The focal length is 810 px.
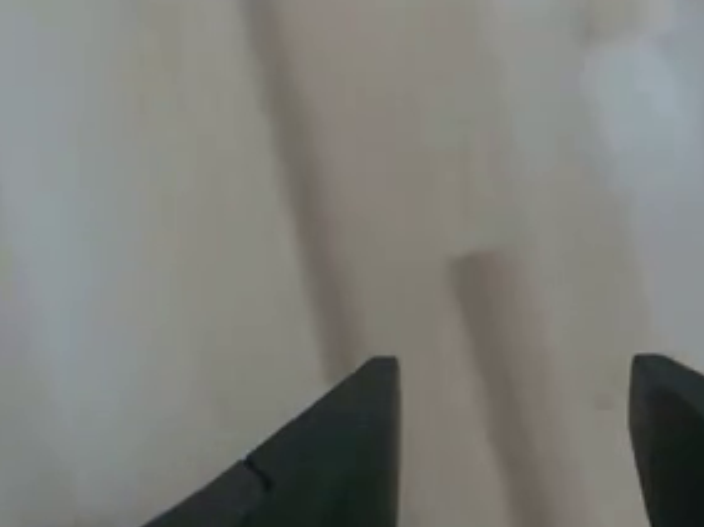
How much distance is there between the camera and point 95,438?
42.9 centimetres

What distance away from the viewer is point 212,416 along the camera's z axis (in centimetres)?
41.5

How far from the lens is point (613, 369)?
372 mm

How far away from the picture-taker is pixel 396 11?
386 mm

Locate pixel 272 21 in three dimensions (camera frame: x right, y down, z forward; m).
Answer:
(-0.038, -0.120, 0.400)

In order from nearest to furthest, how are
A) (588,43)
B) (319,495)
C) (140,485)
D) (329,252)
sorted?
(319,495) < (588,43) < (329,252) < (140,485)

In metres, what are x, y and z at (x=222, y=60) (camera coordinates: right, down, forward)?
(-0.063, -0.101, 0.406)

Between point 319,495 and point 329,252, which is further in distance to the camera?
point 329,252

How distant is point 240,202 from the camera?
0.407 metres

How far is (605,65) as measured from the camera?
0.366 m

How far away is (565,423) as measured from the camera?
1.240 ft

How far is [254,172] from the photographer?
40.5 centimetres

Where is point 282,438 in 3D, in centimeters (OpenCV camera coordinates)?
(-0.6, 1.7, 7.9)

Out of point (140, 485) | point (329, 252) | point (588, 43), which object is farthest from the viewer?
point (140, 485)

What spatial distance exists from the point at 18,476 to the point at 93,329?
88 mm

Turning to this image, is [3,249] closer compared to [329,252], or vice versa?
[329,252]

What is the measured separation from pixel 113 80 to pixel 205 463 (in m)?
0.199

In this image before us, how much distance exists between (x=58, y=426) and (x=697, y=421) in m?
0.405

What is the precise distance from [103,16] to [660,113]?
28.0 centimetres

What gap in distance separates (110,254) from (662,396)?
370mm

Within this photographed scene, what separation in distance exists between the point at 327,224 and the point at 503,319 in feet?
0.320

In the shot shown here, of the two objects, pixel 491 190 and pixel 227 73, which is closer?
pixel 491 190

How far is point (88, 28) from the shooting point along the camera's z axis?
0.420 meters
